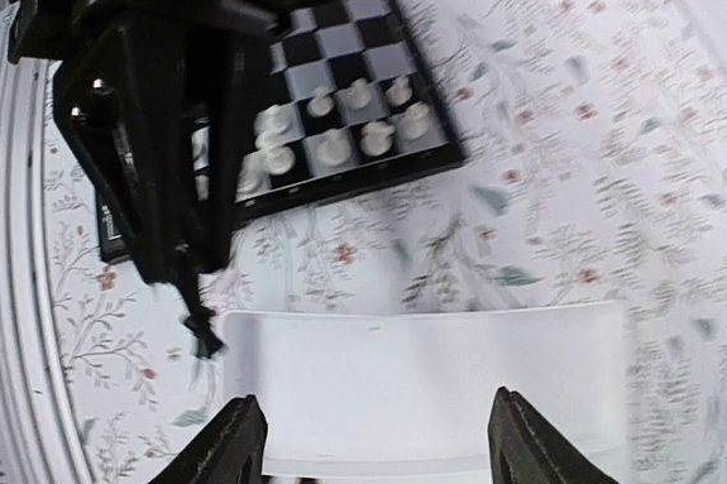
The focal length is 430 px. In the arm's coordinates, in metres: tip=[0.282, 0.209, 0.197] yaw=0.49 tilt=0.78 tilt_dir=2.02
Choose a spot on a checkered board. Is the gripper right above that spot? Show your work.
Checkered board: at (357, 38)
Going straight down, the gripper lands at: (363, 369)
Error right in the picture ≈ 0.000 m
Error up in the picture ≈ 0.248 m
Picture right, in the arm's axes = (cos(yaw), sin(yaw)) = (cos(0.49), sin(0.49)) = (0.882, 0.471)
Picture up, in the arm's axes = (-sin(yaw), cos(yaw)) = (-0.471, 0.882)
Move = error right * picture right + error up * picture up = 0.000 * (0.882, 0.471) + 0.248 * (-0.471, 0.882) = (-0.117, 0.219) m
New position = tip + move = (0.282, 0.209) + (-0.117, 0.219) = (0.165, 0.428) m
Distance to move = sqrt((-0.117)^2 + 0.219^2) = 0.248 m
Lined up (within 0.02 m)? 0.248 >= 0.02, so no
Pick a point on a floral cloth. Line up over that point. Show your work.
Floral cloth: at (612, 181)
Going straight down, the gripper lands at: (363, 369)
Error right in the picture ≈ 0.207 m
Error up in the picture ≈ 0.130 m
Picture right, in the arm's axes = (cos(yaw), sin(yaw)) = (cos(0.49), sin(0.49)) = (0.882, 0.471)
Picture up, in the arm's axes = (-sin(yaw), cos(yaw)) = (-0.471, 0.882)
Move = error right * picture right + error up * picture up = 0.207 * (0.882, 0.471) + 0.130 * (-0.471, 0.882) = (0.121, 0.212) m
New position = tip + move = (0.282, 0.209) + (0.121, 0.212) = (0.403, 0.421) m
Distance to move = sqrt(0.121^2 + 0.212^2) = 0.244 m
Already lined up (within 0.02 m)? 0.244 >= 0.02, so no
